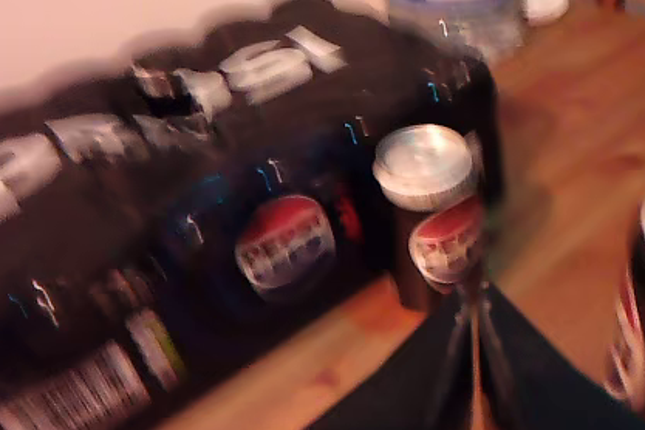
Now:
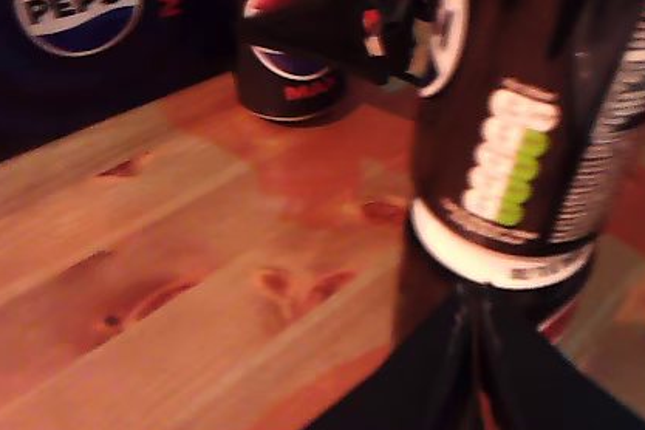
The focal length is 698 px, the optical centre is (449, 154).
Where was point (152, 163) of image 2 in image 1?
[347, 368]
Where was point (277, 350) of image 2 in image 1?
out of view
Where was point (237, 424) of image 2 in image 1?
out of view
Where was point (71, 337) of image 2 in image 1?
out of view
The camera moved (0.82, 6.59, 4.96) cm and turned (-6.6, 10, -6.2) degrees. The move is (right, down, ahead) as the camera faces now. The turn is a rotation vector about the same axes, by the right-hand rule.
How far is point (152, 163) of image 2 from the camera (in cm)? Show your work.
Match in image 1: (347, 368)
Lens distortion: small
Without the rotation = (347, 368) rotated by (6.6, -10, 6.2) degrees = (204, 271)
Parallax in y = 271 - 163 = 108 px
Pixels from centre = 271 - 154 = 117 px
Depth = (focal length × move down - pixels from centre × move ahead) / parallax = (698 × 6.59 - 117 × 4.96) / 108 = (4599.82 - 580.32) / 108 = 4019.5 / 108 = 37.2 cm
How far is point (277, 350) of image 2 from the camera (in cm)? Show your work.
Match in image 1: out of view, so can't triangulate
Estimated depth ≈ 29.8 cm
